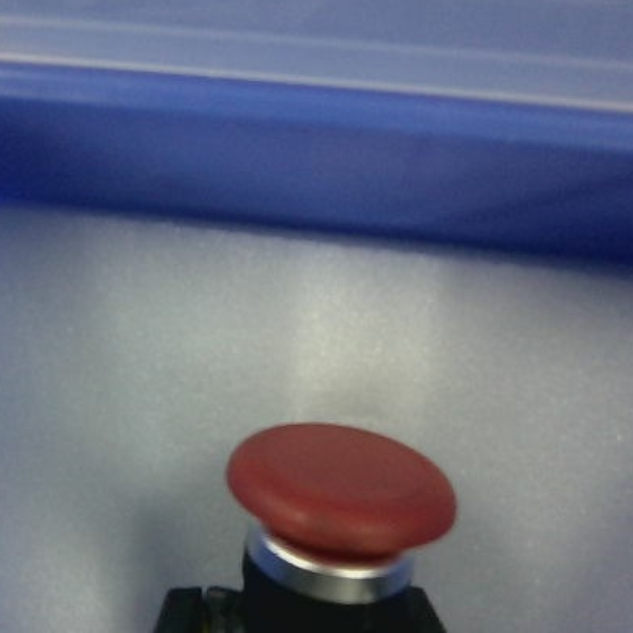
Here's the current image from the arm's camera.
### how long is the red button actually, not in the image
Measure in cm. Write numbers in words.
four centimetres

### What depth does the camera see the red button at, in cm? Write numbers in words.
thirteen centimetres

